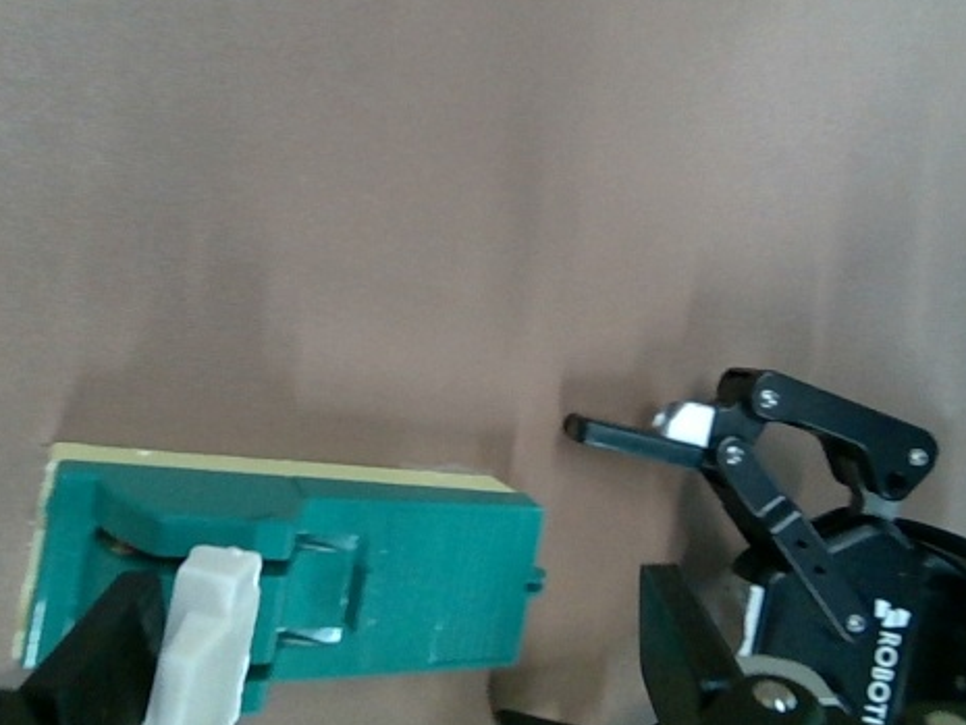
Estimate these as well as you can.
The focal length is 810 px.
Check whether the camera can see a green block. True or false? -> True
